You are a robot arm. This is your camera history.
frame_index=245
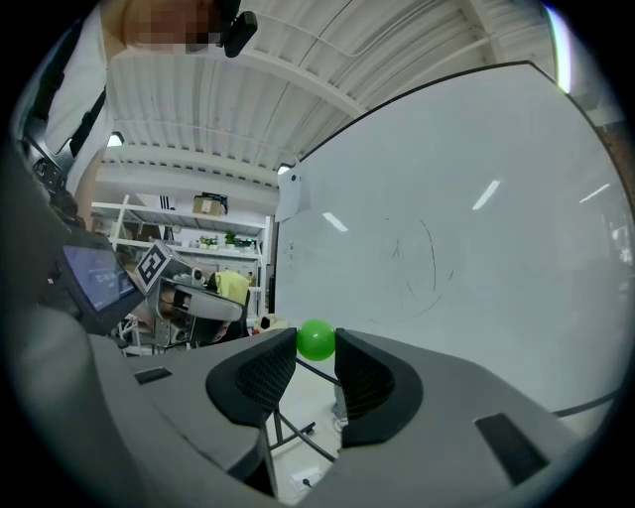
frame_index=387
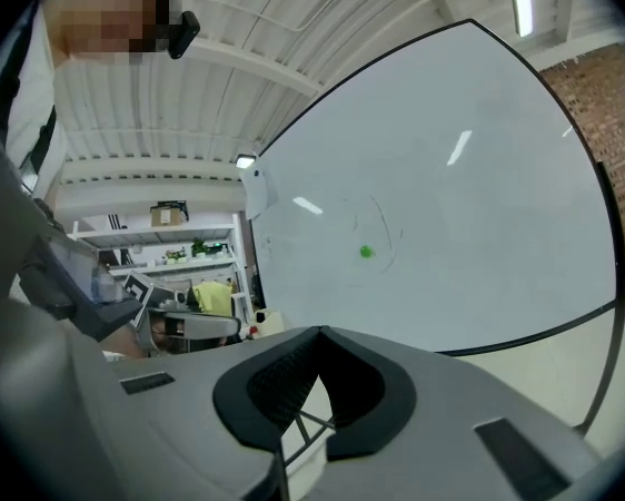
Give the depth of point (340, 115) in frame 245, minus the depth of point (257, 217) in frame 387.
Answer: 598 millimeters
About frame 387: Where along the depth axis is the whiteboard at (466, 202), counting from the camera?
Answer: 263 millimeters
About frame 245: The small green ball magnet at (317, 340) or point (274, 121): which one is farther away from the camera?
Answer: Point (274, 121)
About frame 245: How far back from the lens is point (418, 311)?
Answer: 259 millimeters
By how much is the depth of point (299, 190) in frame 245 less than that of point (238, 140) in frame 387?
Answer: 1259 millimeters
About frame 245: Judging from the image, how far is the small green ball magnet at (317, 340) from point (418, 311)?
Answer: 263 millimeters
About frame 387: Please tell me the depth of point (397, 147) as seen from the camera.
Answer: 345 millimeters
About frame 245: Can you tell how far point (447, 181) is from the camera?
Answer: 240 millimeters
